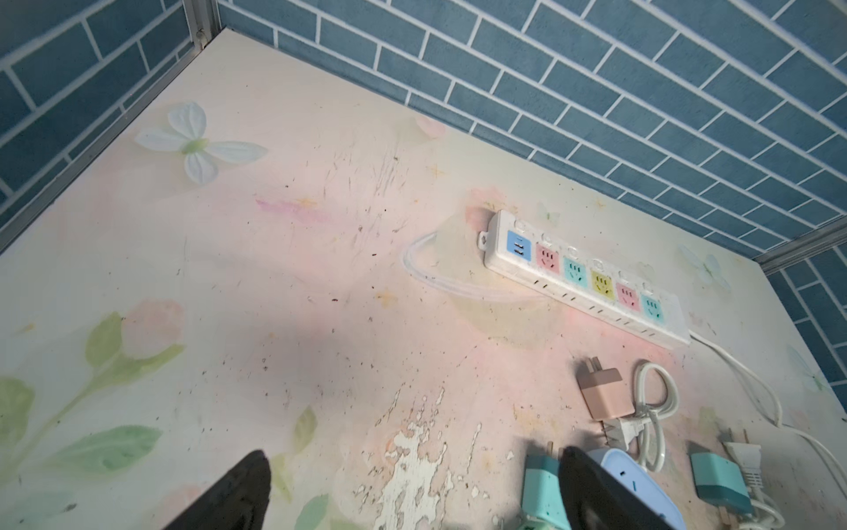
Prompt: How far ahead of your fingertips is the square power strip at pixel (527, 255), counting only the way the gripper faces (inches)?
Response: 11.1in

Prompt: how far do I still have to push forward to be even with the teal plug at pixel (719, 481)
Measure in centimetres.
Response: 13.2cm

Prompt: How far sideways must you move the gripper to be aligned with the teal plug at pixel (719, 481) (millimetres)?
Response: right by 329mm

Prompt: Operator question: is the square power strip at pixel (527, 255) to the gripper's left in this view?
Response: nope

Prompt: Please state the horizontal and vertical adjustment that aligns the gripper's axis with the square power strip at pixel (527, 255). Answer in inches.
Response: right by 5.6in, down by 2.0in

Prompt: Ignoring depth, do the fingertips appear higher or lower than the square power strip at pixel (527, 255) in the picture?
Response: lower

